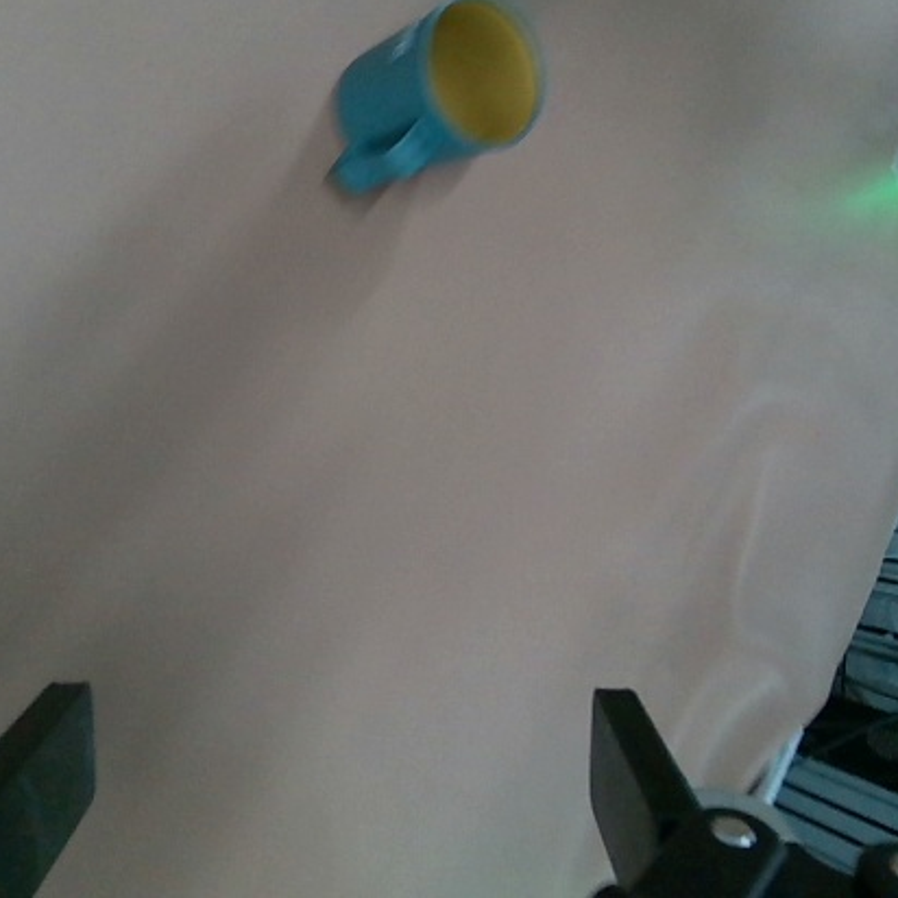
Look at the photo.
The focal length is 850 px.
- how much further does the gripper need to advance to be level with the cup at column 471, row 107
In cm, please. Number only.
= 33.5
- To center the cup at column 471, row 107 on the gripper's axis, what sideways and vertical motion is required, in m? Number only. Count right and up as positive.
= [+0.051, +0.191]
